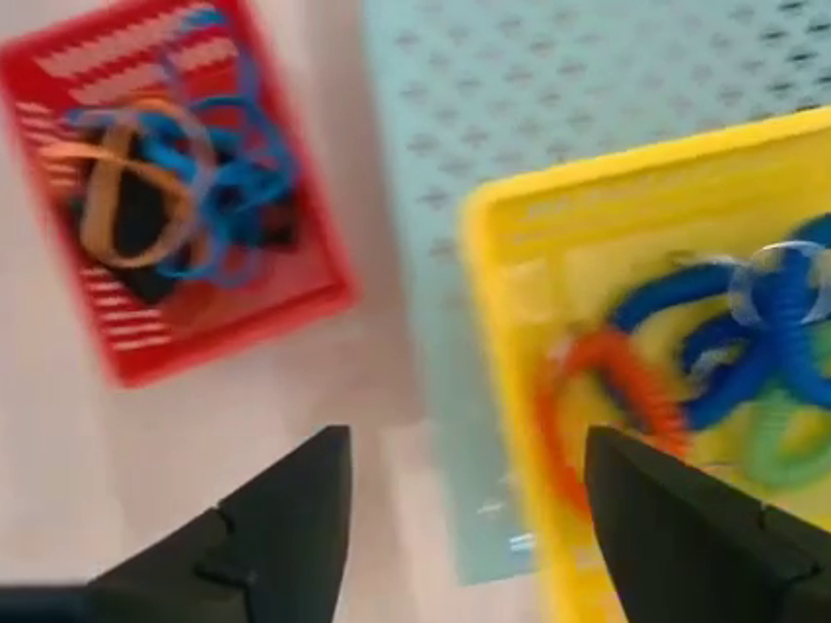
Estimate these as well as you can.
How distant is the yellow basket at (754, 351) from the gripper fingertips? Approximately 4.6 inches.
